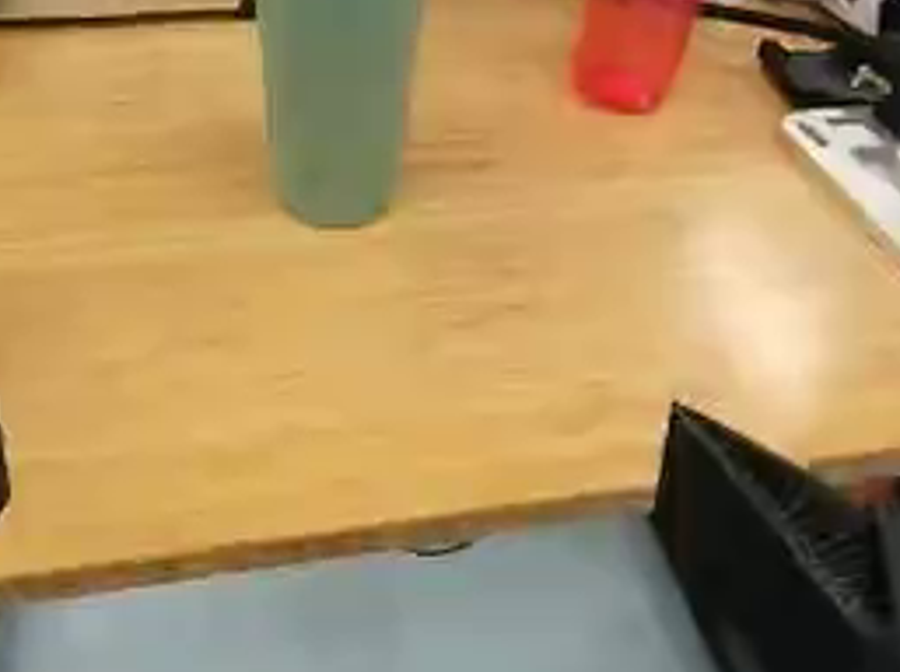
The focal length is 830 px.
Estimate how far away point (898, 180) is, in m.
0.489
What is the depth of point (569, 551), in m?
1.052
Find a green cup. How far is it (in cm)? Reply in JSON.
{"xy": [323, 61], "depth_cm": 39.2}
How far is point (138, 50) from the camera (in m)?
0.612
